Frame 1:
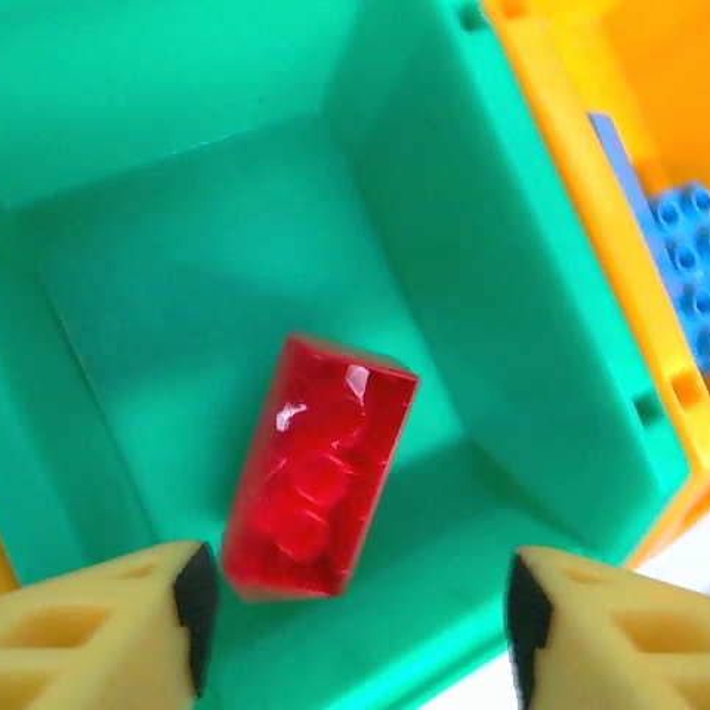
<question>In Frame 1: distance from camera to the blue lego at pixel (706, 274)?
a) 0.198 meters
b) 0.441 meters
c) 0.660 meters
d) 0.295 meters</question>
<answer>a</answer>
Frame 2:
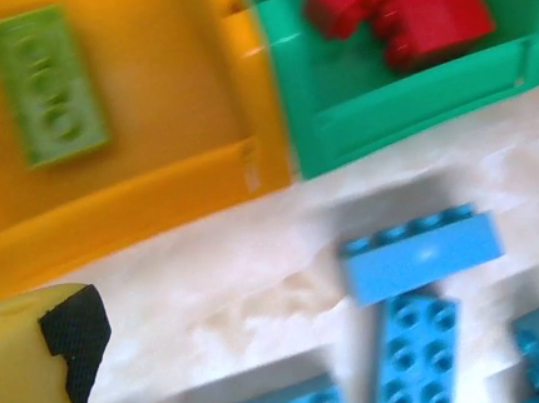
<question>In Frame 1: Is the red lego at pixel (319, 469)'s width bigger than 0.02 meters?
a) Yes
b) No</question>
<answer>a</answer>
